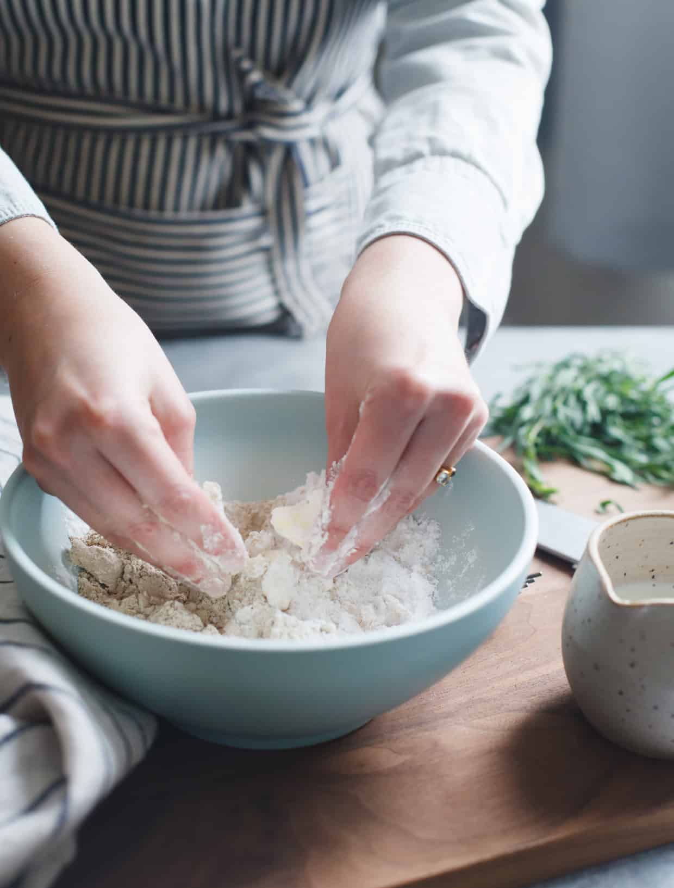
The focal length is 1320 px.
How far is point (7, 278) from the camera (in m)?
0.625
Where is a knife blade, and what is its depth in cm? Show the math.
Position in the image: (563, 532)
Opposite edges: (535, 502), (584, 551)
Span in pixels = √((584 - 535)² + (551 - 502)²) = 69 px
True span ≈ 3.8 cm
Depth = focal length · true span / span in pixels = 1320 · 3.8 / 69 = 72.7 cm
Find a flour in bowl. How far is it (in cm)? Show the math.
Position in the image: (274, 576)
Opposite edges: (77, 582), (437, 568)
Span in pixels = √((437 - 77)² + (582 - 568)²) = 360 px
True span ≈ 16.9 cm
Depth = focal length · true span / span in pixels = 1320 · 16.9 / 360 = 62.0 cm
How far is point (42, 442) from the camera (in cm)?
56.2
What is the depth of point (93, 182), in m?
0.914
